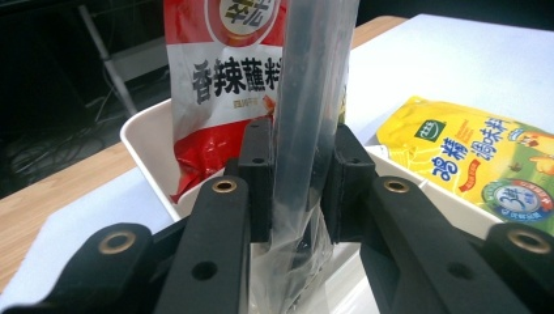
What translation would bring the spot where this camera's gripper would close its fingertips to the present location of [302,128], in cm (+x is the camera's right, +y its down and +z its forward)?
(0.3, -0.4, -2.4)

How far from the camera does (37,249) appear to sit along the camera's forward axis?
24.4 centimetres

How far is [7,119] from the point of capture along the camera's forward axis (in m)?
1.31

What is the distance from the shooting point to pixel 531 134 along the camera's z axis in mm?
256

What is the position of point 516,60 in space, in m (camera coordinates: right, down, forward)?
(0.347, -0.139, 0.408)

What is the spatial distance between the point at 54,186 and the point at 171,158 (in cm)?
19.8

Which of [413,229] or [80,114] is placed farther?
[80,114]

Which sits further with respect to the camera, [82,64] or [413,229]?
[82,64]

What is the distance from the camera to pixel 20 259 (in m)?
0.26

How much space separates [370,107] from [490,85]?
0.538 ft

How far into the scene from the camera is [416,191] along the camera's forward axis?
0.08m

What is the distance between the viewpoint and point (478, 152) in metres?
0.25

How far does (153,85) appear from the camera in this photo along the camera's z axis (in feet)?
6.21

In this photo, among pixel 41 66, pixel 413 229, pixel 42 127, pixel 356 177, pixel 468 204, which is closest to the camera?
pixel 413 229

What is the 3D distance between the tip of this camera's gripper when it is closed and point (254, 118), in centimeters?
12.1

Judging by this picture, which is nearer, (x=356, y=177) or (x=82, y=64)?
(x=356, y=177)

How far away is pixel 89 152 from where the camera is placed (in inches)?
55.13

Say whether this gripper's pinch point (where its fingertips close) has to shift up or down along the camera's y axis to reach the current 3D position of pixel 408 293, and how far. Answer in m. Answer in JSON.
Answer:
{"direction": "down", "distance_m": 0.032}

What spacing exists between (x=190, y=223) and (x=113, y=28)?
1.70 m

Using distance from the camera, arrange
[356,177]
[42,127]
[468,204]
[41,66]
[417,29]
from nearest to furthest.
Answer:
[356,177], [468,204], [417,29], [41,66], [42,127]

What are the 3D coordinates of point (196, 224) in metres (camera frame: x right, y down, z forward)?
(-0.018, 0.015, 0.064)

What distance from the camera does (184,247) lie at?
0.189 ft

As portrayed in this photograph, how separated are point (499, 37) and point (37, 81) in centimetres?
164.9

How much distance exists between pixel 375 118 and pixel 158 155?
0.794 feet

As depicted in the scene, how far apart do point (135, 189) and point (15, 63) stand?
1.38 metres

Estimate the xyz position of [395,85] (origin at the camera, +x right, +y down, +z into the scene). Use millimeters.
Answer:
(161, -98, 386)

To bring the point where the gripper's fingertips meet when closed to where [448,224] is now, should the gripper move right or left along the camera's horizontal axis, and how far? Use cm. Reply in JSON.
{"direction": "right", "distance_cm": 3.4}
